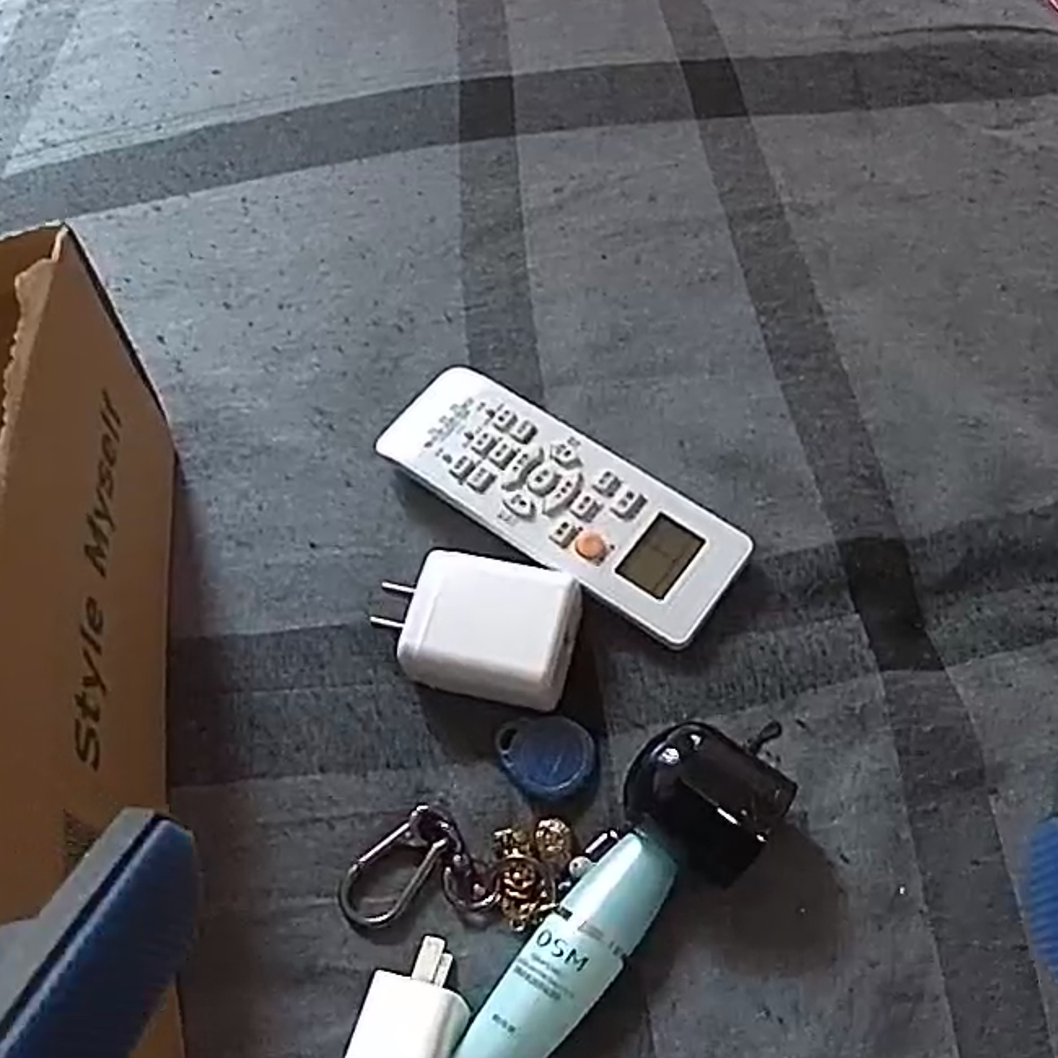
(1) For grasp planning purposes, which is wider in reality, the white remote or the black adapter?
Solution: white remote
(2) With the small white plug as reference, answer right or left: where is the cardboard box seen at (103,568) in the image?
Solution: left
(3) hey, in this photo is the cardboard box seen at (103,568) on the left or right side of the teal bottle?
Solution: left
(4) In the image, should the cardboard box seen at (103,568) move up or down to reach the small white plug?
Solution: down
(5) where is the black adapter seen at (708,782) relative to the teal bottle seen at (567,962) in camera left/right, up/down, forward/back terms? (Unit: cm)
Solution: 3.9 to the right; 4.9 up; 1.2 forward
